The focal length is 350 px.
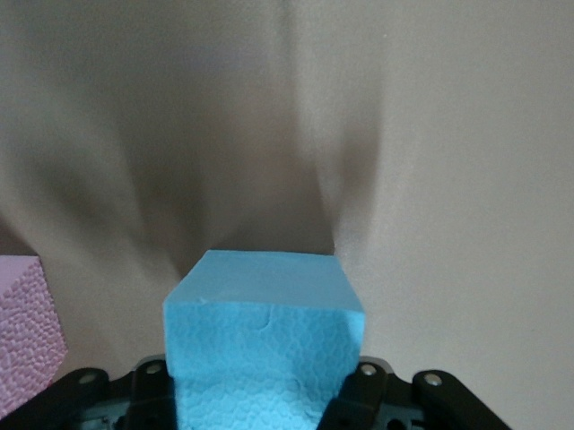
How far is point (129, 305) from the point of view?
167 millimetres

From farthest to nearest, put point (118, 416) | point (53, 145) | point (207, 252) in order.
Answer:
point (207, 252)
point (53, 145)
point (118, 416)

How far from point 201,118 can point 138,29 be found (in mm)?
34

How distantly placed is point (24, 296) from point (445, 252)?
0.610ft

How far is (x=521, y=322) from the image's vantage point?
197 millimetres

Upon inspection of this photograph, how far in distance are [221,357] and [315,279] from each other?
4.3cm

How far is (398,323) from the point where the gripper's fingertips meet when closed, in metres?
0.074

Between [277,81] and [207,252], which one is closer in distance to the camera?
[277,81]

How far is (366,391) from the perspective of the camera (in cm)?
10.1

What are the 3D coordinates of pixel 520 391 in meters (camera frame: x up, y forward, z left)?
(-0.115, 0.230, -0.154)

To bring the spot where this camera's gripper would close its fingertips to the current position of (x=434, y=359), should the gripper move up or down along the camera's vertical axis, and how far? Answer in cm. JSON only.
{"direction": "down", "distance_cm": 2.2}

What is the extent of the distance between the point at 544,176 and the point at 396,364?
0.128 metres

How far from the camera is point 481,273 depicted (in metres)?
0.176

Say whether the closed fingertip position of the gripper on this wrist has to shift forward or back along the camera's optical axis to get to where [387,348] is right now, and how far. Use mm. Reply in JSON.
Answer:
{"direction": "forward", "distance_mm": 33}

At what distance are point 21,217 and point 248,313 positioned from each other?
0.108 meters

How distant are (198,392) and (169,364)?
0.50 inches

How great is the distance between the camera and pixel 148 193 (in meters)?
0.139

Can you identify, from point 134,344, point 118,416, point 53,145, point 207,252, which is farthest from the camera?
point 134,344

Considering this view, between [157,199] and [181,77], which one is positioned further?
[157,199]

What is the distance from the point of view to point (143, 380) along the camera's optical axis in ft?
0.355

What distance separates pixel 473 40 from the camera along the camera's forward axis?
0.122 meters

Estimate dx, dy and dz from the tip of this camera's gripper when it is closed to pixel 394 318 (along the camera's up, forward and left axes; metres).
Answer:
(0.009, 0.022, -0.066)

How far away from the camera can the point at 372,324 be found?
187 mm

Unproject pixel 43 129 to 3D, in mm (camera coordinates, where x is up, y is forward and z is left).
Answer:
(32, 124, 89)

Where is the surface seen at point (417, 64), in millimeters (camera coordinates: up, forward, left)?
(56, 125, -46)

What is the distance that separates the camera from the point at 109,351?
180 mm

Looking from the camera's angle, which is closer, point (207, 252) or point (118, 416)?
point (118, 416)
